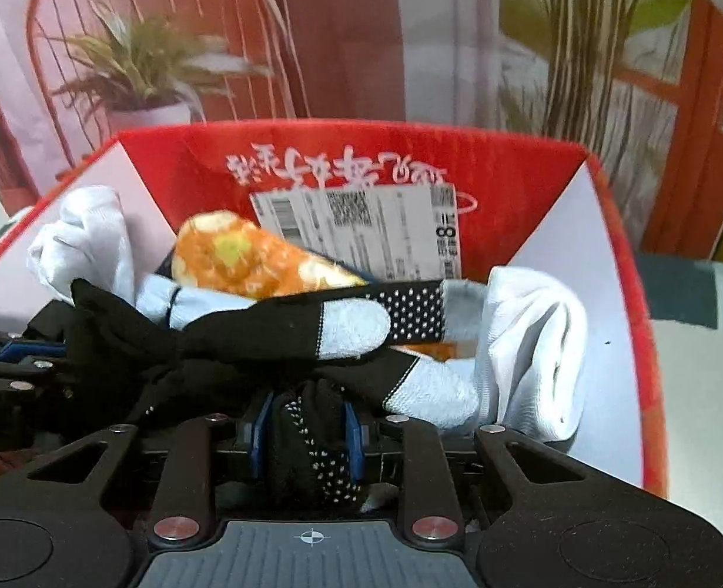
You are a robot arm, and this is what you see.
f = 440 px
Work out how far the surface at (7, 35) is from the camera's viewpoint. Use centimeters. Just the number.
39.8
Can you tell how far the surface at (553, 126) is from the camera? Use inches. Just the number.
15.4
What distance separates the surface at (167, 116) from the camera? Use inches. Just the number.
19.2
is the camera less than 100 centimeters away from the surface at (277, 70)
yes
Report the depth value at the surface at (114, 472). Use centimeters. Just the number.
6.4
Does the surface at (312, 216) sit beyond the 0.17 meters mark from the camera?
yes
